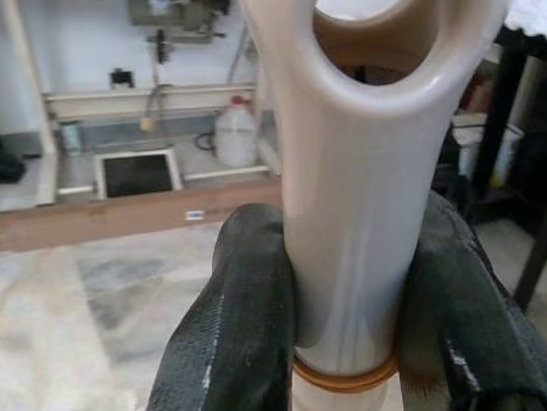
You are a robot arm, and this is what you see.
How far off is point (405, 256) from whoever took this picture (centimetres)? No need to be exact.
7 centimetres
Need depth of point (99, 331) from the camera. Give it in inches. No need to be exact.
46 inches
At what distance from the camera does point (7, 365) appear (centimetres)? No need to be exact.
109 centimetres
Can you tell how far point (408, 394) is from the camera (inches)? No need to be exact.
3 inches
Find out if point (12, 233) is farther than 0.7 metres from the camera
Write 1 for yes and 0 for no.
1
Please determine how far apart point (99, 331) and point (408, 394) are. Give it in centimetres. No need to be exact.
120 centimetres
